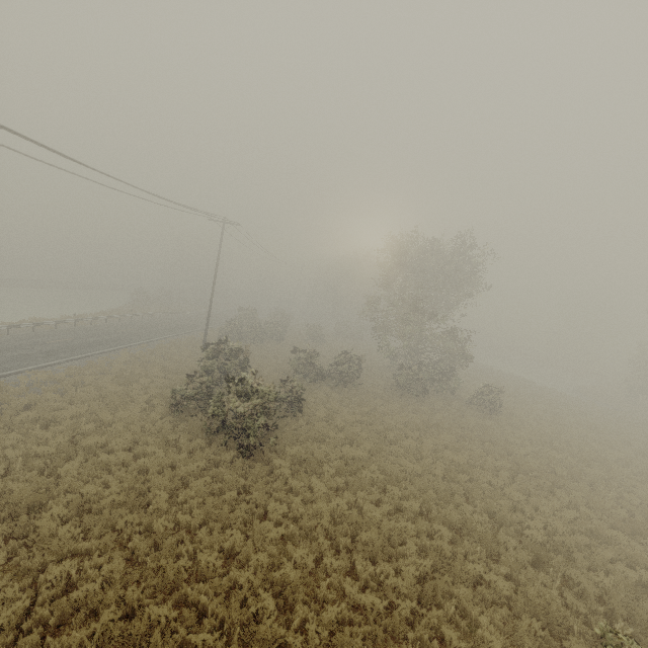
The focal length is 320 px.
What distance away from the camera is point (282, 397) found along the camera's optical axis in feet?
58.6

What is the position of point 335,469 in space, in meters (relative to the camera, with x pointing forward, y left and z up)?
(13.32, -0.48, -5.97)

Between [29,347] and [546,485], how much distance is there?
103 ft

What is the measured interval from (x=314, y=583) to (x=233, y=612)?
2116 millimetres

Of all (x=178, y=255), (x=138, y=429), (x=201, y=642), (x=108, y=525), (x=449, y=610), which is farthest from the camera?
(x=178, y=255)

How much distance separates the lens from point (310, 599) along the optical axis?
7637mm

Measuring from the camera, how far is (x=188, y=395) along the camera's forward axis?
52.5ft

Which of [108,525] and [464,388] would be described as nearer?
[108,525]

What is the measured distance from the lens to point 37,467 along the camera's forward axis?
10.6 metres

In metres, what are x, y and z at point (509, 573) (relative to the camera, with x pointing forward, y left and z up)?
(9.47, -5.43, -7.29)

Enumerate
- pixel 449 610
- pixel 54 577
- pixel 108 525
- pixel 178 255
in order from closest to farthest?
pixel 54 577, pixel 449 610, pixel 108 525, pixel 178 255

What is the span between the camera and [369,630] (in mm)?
7219

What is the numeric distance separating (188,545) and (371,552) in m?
5.01

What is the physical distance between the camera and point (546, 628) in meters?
8.21

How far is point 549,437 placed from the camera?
2169cm

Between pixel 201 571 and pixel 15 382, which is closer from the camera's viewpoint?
pixel 201 571

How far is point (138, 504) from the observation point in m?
9.41

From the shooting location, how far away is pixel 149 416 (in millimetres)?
15109

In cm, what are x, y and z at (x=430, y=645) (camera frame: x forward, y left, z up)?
(720, -237, -715)

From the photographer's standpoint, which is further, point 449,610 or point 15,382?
point 15,382
